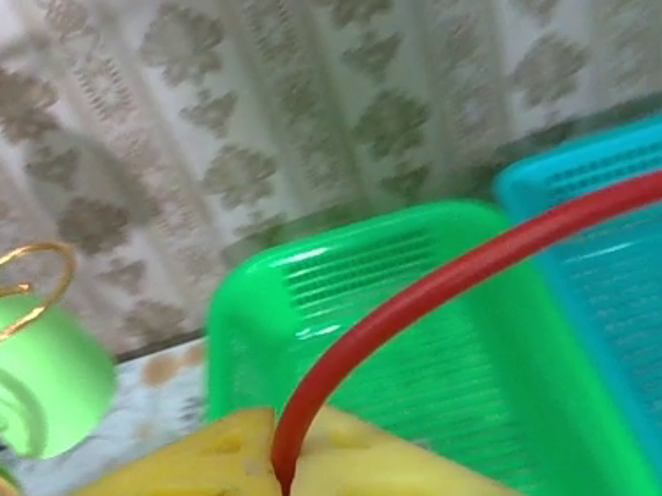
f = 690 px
- How far apart are point column 287, row 182 and point column 351, row 313 in real space, point to point? Use meters.
= 0.137
- Give me the range from the camera to point column 92, row 396. Use meters.
= 0.419
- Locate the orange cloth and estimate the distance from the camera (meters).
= Orange cloth not visible.
- How far is the green basket @ column 340, row 241 from me, looking through this camera? Use meters.
= 0.604
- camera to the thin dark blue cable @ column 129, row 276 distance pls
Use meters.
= Not in frame.
